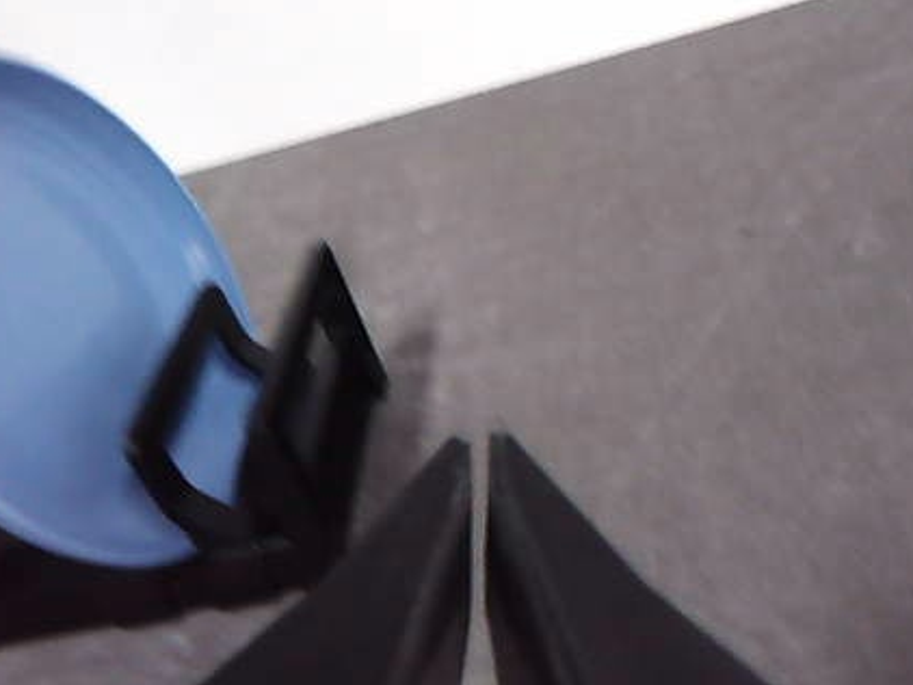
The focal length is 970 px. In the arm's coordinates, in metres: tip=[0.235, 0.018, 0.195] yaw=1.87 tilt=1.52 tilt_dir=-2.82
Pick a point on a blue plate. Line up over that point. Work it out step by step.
Blue plate: at (27, 305)
Going straight down, the gripper lands: below the image
Gap right in the image ≈ -0.190 m
Gap up in the image ≈ 0.224 m
Image right, in the arm's axes = (cos(yaw), sin(yaw)) = (cos(1.87), sin(1.87)) = (-0.295, 0.956)
Image up, in the arm's axes = (-sin(yaw), cos(yaw)) = (-0.956, -0.295)
Move = gap right * image right + gap up * image up = -0.190 * (-0.295, 0.956) + 0.224 * (-0.956, -0.295) = (-0.158, -0.248) m
New position = tip + move = (0.235, 0.018) + (-0.158, -0.248) = (0.077, -0.230) m
Length of the move = sqrt((-0.158)^2 + (-0.248)^2) = 0.294 m
Lined up already (within 0.02 m)? 0.294 >= 0.02, so no
